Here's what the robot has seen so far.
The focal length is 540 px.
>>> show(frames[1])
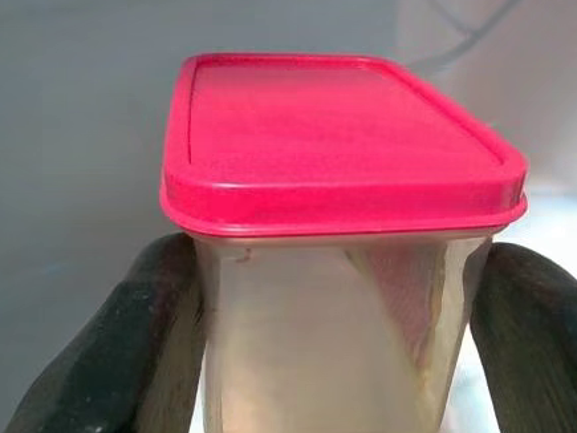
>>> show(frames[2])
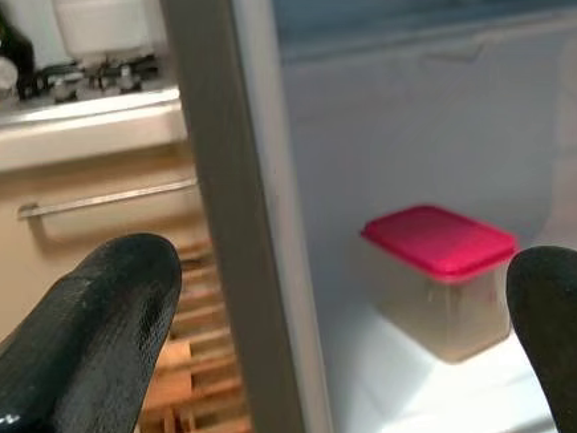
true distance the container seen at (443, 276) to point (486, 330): 62 mm
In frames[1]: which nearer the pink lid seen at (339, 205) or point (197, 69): The pink lid seen at (339, 205)
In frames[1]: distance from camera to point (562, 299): 73 mm
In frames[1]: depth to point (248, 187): 78 mm
